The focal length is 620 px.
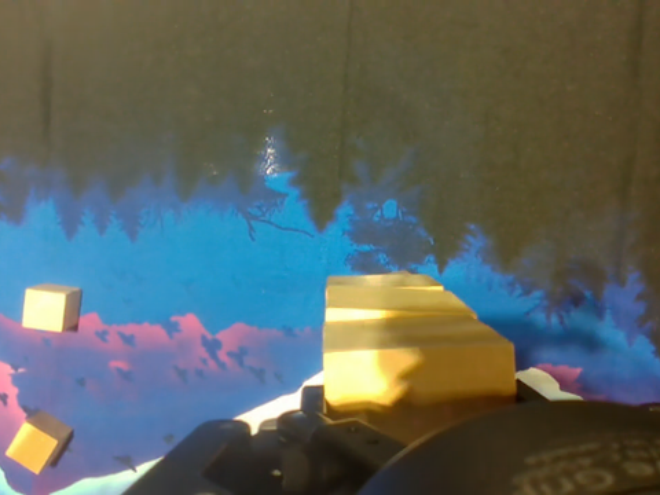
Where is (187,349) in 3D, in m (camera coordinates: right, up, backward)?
(-0.112, -0.081, -0.485)

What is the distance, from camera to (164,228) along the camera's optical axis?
479 millimetres

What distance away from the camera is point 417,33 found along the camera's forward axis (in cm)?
47.5

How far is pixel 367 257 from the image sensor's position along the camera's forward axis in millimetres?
483

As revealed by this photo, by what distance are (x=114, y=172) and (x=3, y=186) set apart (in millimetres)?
87

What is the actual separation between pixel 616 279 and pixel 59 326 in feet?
1.383

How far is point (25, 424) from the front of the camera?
461 mm

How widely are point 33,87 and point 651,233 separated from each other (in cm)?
48.5

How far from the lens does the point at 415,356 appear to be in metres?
0.167

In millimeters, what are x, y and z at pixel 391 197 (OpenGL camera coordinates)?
(47, 39, -481)

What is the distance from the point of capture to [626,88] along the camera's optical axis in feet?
1.574

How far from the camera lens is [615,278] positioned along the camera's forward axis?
48.7 centimetres

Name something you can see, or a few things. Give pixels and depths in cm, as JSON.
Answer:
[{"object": "top block", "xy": [415, 360], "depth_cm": 16.7}]

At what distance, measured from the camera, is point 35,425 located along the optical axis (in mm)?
463

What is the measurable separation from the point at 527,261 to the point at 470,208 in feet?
0.197
